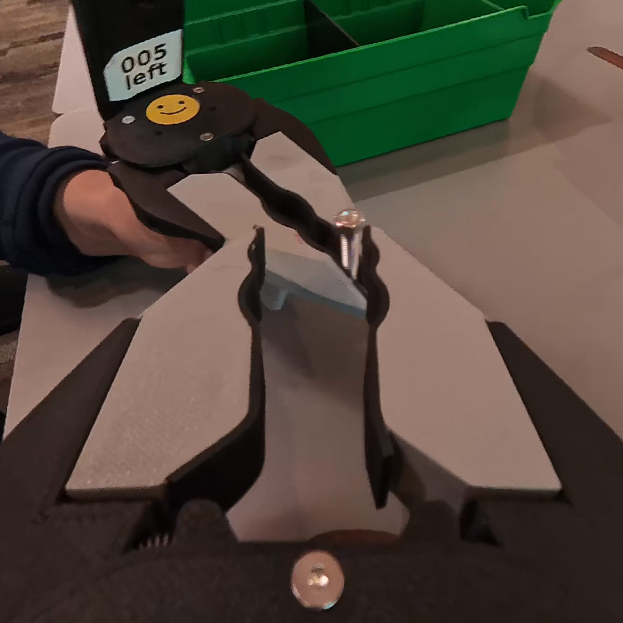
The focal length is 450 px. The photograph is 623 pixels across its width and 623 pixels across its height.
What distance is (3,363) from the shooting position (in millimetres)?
1266

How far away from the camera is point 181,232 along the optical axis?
0.18 m

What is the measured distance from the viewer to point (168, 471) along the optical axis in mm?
67

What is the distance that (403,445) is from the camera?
2.80 inches

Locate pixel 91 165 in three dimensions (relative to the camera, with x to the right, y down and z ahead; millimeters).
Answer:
(-148, -100, 293)

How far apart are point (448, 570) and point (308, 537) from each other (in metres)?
0.18

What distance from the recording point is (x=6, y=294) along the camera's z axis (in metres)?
0.41

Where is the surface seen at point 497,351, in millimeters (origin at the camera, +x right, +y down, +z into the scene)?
(36, 7, 87)

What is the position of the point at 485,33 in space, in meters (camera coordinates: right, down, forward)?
(0.129, -0.208, 0.312)

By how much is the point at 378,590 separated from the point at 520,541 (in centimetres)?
2.1

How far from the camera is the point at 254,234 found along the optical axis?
0.12m

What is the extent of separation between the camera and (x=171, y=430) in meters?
0.07

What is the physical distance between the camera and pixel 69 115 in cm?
49.0

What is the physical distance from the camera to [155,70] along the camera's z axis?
209mm
